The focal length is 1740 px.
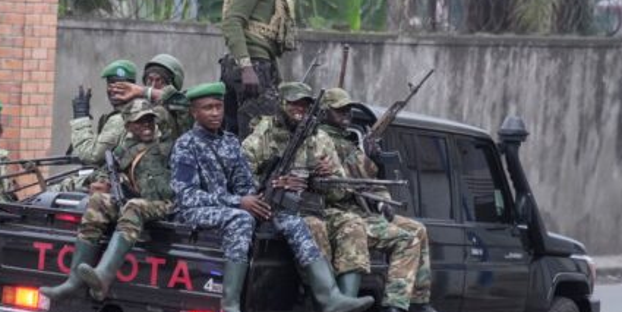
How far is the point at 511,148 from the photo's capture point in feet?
35.7

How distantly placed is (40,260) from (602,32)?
46.4ft

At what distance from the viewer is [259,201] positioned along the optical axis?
8699mm

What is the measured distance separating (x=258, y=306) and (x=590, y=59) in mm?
12606

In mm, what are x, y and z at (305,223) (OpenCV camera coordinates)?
(-30, 340, 8811)

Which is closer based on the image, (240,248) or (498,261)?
(240,248)

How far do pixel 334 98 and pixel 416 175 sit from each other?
94 centimetres

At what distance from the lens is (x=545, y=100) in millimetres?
20042

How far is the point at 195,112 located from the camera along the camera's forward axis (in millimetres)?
9023

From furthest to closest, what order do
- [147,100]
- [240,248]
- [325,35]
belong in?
[325,35]
[147,100]
[240,248]

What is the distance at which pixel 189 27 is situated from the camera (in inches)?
647

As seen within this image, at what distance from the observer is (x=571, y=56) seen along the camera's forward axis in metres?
20.3

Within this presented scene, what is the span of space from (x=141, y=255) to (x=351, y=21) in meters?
11.2

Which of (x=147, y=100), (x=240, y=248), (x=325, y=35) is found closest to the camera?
(x=240, y=248)

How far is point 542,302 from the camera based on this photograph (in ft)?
35.7

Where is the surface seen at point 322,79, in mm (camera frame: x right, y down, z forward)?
(119, -770, 17652)

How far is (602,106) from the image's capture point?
2076 cm

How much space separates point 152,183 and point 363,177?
1.16 m

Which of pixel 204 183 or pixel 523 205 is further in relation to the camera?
pixel 523 205

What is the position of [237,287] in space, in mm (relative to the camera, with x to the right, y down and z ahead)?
(-352, 634, 8391)

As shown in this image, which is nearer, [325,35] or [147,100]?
[147,100]

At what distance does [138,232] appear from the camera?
28.4 feet

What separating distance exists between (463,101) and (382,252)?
10.0m
